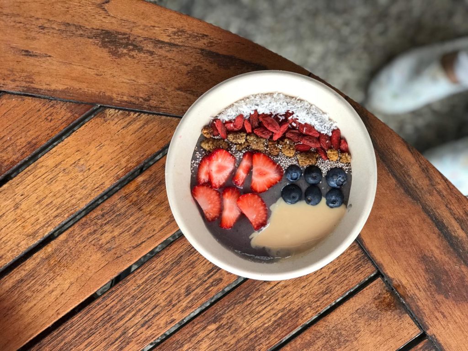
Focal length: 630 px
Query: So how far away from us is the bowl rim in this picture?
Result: 45.6 cm.
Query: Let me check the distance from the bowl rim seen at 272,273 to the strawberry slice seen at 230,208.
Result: 6.1 cm.
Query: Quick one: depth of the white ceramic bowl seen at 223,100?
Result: 46.9 cm.
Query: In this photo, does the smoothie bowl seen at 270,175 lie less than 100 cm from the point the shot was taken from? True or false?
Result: True.
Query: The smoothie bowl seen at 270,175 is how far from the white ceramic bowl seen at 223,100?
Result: 6.7 cm.
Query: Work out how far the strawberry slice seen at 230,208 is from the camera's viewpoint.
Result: 48.2 cm.
